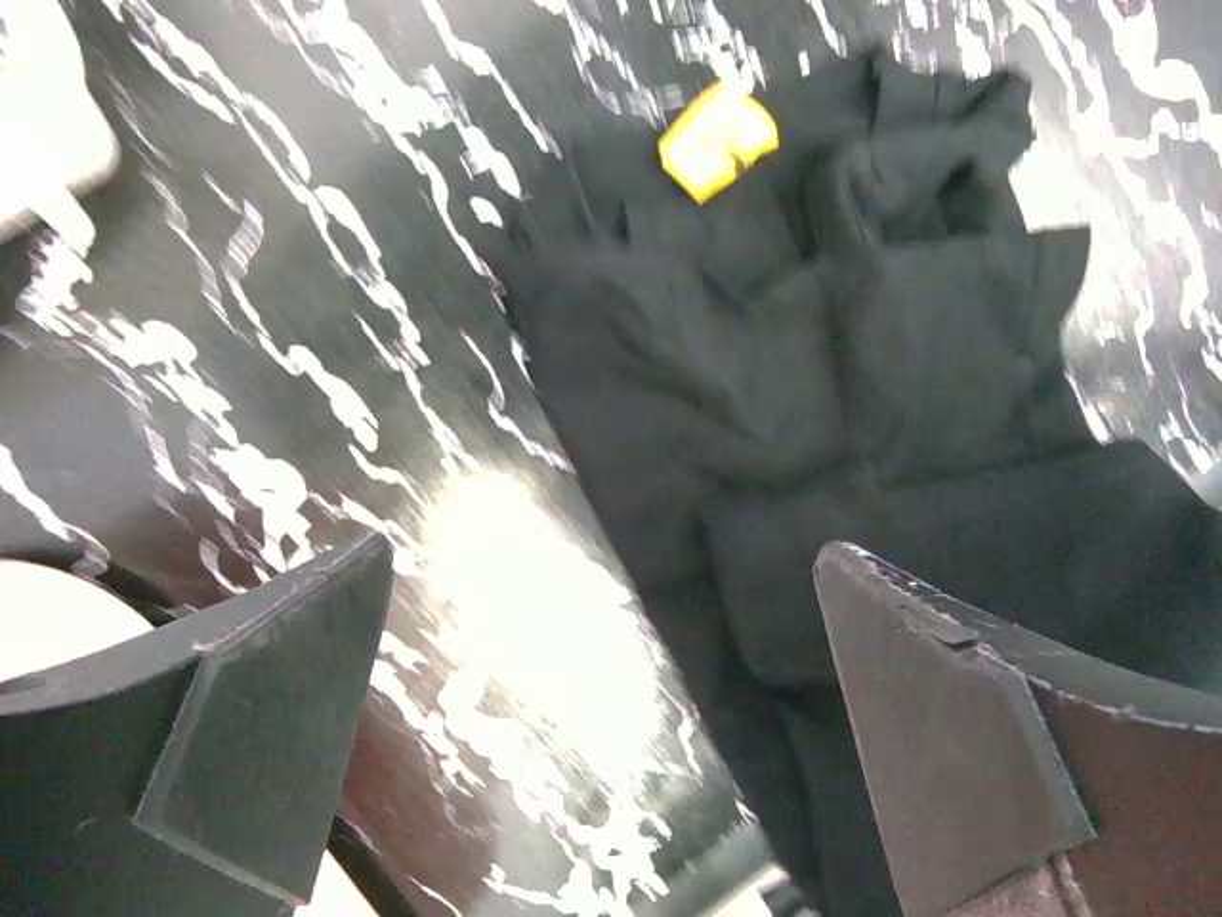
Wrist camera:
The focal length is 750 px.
Taking depth into account, the yellow tag at [722, 132] and the black cloth at [795, 363] are 0.12 meters apart.
To fit around the yellow tag at [722, 132], the fingers should spread 0.04 meters.
The distance from the camera to the yellow tag at [722, 132] is 0.35 meters.
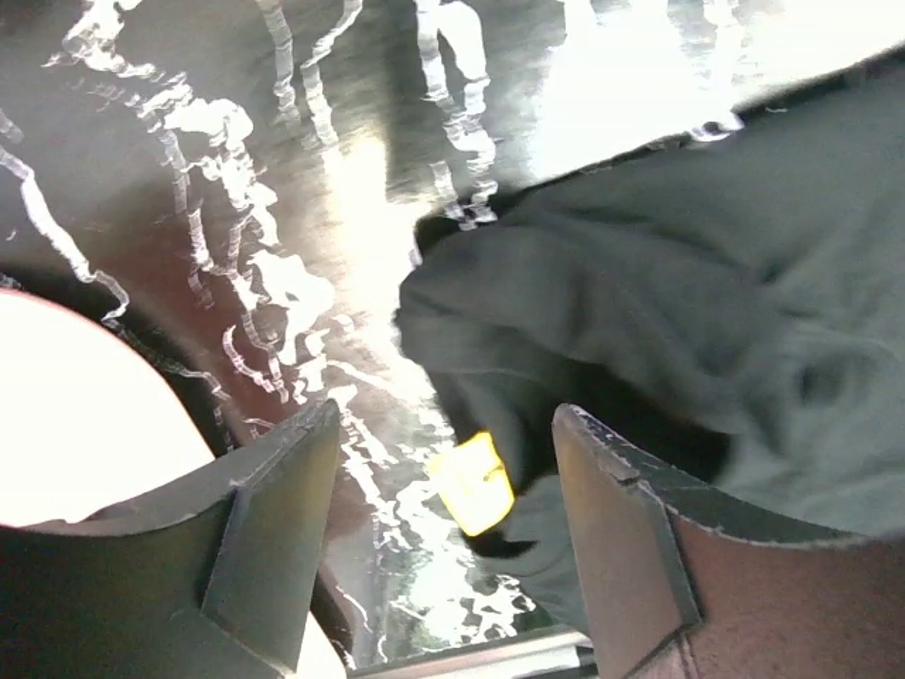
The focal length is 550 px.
Taking depth into account, the black cloth at [774, 268] and the yellow tag at [470, 477] are 0.17 meters apart.
The distance from the camera to the black cloth at [774, 268] is 0.25 meters.
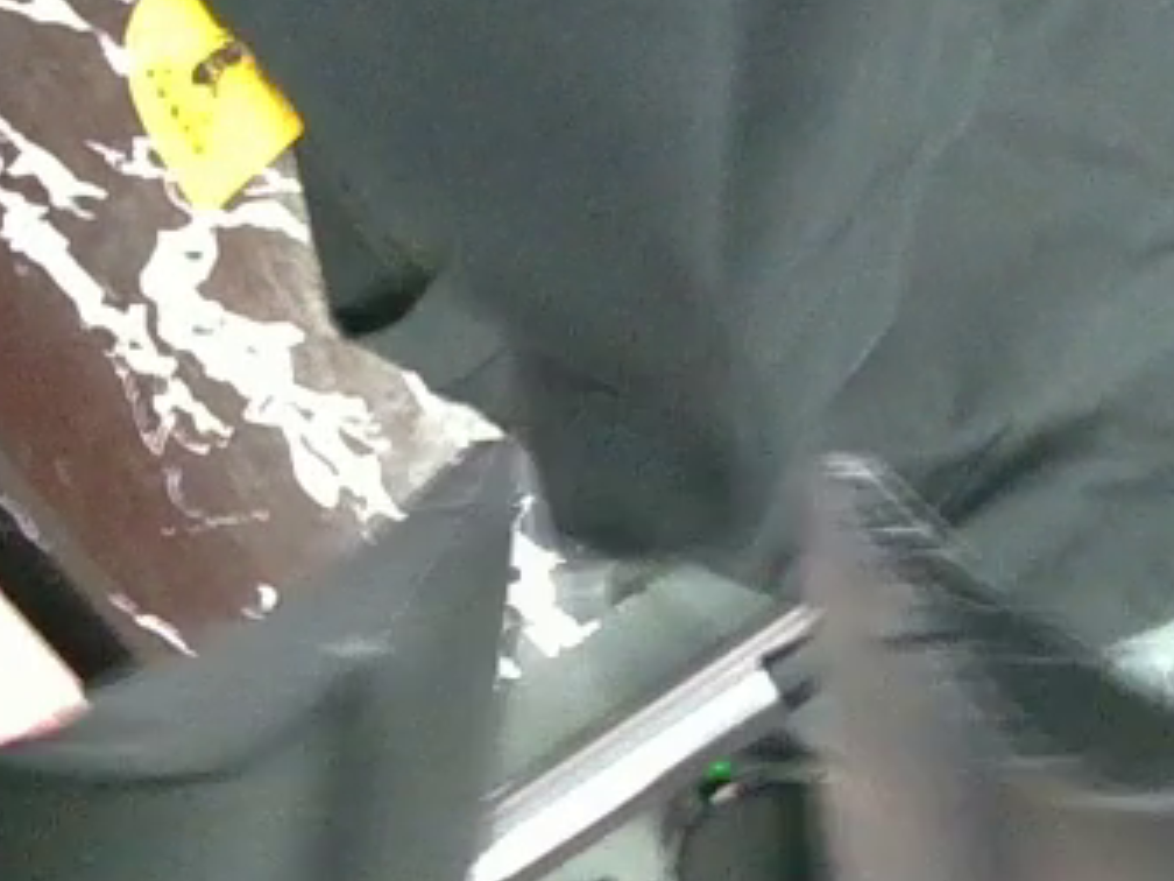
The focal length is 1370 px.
The distance from the camera to the yellow tag at [221, 124] is 0.31 meters.
